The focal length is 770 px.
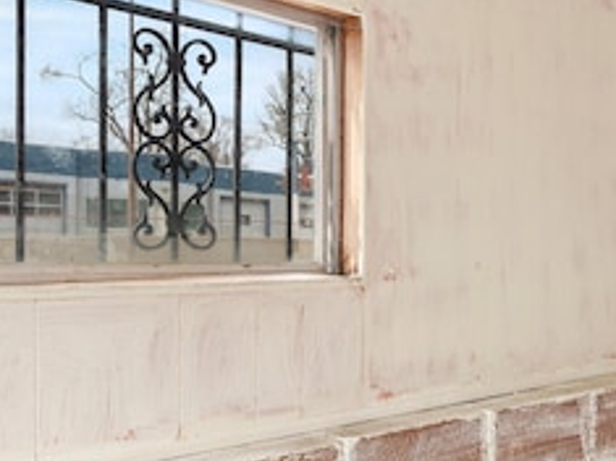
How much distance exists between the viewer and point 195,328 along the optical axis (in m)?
1.98

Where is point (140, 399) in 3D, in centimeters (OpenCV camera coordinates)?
(-36, 39, 190)

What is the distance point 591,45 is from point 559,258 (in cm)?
86

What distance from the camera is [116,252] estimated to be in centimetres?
203

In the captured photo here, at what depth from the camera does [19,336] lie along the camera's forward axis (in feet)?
5.85

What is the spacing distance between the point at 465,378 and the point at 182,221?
1.00 meters

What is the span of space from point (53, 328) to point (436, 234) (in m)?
1.09

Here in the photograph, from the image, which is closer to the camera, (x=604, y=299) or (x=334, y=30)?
(x=334, y=30)

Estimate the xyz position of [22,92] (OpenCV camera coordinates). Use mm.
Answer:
(-598, -300, 1963)

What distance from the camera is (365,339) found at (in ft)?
7.30

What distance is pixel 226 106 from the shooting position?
86.6 inches

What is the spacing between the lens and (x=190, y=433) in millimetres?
1954

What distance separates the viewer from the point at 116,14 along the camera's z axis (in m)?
2.06

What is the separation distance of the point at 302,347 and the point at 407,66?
35.0 inches

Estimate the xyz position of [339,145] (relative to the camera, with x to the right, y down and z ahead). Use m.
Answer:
(0.11, -0.24, 2.30)

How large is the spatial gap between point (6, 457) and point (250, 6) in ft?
4.04

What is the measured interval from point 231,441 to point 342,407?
32cm

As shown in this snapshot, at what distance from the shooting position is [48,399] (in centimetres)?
180

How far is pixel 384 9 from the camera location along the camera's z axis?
230 centimetres

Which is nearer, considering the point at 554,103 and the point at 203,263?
the point at 203,263
